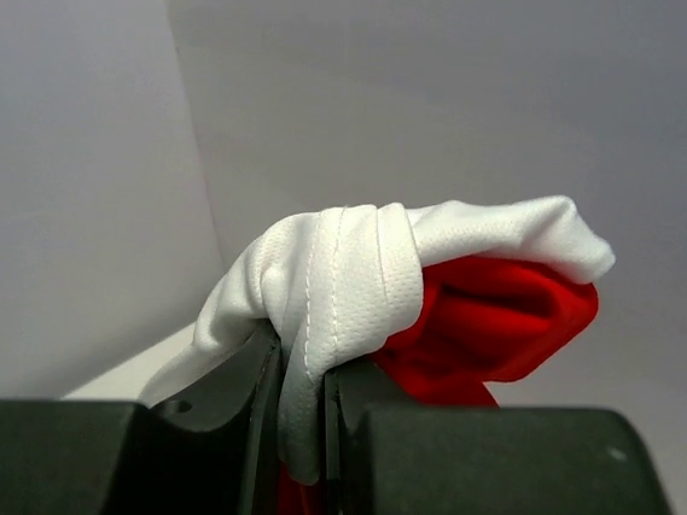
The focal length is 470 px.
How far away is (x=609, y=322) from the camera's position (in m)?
0.43

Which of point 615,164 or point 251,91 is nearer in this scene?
point 615,164

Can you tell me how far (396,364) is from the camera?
0.14m

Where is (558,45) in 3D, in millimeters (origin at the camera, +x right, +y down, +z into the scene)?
(167, -166, 374)

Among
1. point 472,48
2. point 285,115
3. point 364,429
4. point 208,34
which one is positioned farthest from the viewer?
point 208,34

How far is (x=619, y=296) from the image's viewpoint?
1.353 ft

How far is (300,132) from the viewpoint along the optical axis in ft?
2.10

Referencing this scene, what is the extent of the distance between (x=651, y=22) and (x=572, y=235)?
295 mm

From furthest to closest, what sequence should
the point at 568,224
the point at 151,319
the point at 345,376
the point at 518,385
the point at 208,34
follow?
the point at 151,319 > the point at 208,34 > the point at 518,385 > the point at 568,224 > the point at 345,376

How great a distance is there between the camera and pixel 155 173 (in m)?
0.82

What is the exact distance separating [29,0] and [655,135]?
0.74 m

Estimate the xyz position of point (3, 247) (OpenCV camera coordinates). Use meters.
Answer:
(-0.517, -0.015, 0.694)

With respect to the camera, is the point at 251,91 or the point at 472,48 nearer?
the point at 472,48

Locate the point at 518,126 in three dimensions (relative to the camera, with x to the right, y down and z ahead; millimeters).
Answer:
(154, -116, 421)

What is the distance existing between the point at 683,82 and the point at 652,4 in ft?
0.19

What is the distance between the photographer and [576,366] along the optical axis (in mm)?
472

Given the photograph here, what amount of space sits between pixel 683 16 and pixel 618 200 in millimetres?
132

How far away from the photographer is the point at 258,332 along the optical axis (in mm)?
117

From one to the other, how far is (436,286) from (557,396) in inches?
17.59

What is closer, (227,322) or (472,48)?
(227,322)

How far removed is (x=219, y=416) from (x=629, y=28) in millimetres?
394

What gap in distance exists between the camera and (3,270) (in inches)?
27.79

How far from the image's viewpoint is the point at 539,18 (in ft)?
1.24
